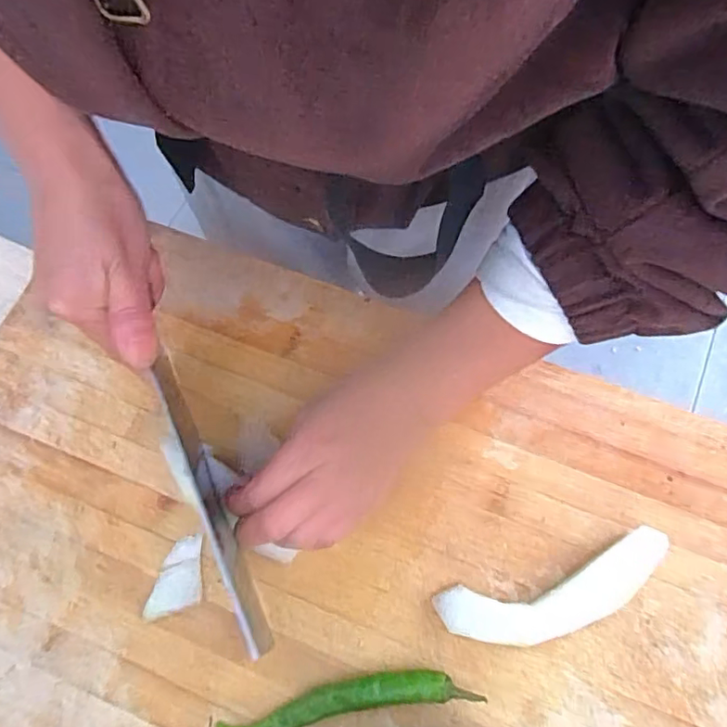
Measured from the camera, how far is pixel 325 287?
393 mm

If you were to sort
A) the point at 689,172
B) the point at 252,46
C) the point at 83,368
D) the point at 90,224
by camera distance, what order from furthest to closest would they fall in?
the point at 83,368 → the point at 90,224 → the point at 689,172 → the point at 252,46

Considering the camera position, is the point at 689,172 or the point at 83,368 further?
the point at 83,368

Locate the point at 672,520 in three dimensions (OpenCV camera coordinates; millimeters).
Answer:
(182, 93, 332)

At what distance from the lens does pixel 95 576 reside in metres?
0.326

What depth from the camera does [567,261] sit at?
245mm

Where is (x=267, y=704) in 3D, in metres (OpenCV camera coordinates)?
(-0.052, 0.183, 0.301)

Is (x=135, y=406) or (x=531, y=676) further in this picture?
(x=135, y=406)

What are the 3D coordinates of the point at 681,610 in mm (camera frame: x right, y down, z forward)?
(179, 139, 317)

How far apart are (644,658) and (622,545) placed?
62mm

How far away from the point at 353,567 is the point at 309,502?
74mm

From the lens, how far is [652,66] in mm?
191

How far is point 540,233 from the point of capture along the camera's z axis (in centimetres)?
25.6

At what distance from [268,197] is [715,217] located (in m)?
0.237

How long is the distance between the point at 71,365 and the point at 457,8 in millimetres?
338

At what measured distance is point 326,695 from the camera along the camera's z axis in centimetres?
29.7

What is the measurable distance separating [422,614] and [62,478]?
0.232 metres

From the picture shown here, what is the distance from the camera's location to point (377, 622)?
1.042ft

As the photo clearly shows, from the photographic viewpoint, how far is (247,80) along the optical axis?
154mm

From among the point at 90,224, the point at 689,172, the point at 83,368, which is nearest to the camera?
the point at 689,172

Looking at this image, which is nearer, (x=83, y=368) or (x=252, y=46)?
(x=252, y=46)

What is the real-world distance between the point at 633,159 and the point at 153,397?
11.69 inches

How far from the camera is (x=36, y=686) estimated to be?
12.07 inches
